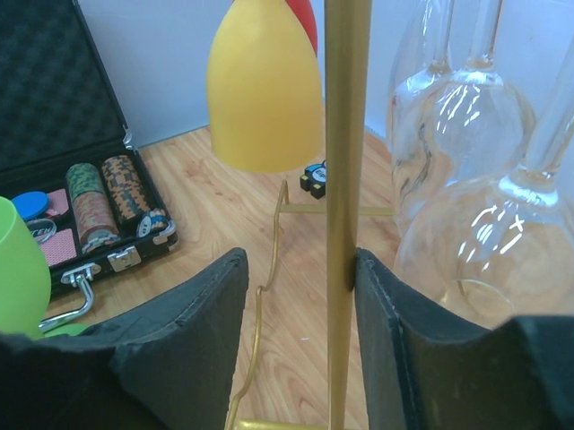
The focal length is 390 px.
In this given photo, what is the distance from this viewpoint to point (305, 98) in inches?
9.73

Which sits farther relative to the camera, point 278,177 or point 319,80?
point 278,177

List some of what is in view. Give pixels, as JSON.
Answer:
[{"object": "clear glass bowl", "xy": [502, 255]}]

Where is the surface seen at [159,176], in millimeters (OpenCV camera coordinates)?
(-184, -55, 570)

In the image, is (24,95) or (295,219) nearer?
(295,219)

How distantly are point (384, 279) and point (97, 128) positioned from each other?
560 mm

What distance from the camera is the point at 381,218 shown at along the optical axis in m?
0.48

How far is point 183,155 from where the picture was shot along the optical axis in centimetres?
60.7

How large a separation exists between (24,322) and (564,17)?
20.73 inches

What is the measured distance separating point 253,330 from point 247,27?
0.880ft

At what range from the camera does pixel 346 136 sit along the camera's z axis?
10.1cm

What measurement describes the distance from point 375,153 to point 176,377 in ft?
1.77

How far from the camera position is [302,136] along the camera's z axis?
0.26 meters

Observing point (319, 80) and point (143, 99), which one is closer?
point (319, 80)

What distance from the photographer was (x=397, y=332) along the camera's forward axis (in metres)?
0.07

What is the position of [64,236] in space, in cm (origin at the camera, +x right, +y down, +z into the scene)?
(-25.4, 2.5, 45.6)

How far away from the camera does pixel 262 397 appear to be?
0.33 m

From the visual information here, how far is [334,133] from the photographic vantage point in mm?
102
